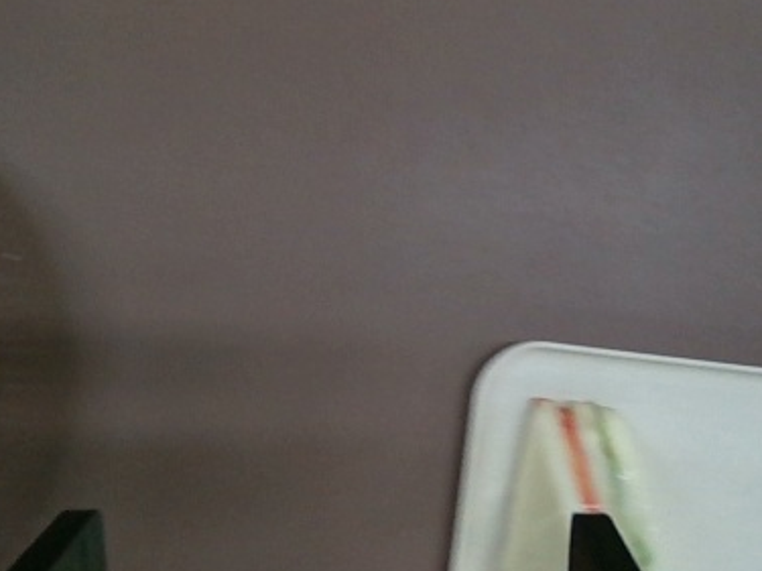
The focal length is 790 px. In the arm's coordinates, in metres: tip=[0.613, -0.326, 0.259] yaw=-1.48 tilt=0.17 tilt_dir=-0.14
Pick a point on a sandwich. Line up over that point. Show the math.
Sandwich: pixel (537, 565)
Going straight down, the gripper lands at: (357, 370)
Error right in the picture ≈ 0.095 m
Error up in the picture ≈ -0.106 m
Picture right, in the arm's axes = (cos(yaw), sin(yaw)) = (cos(-1.48), sin(-1.48)) = (0.091, -0.996)
Picture up, in the arm's axes = (-sin(yaw), cos(yaw)) = (0.996, 0.091)
Move = error right × picture right + error up × picture up = 0.095 × (0.091, -0.996) + (-0.106) × (0.996, 0.091) = (-0.097, -0.104) m
Goal = tip + move = (0.613, -0.326) + (-0.097, -0.104) = (0.516, -0.430) m
Length of the move = √((-0.097)² + (-0.104)²) = 0.142 m
Lined up to begin with (within 0.02 m)? 0.142 ≥ 0.02, so no
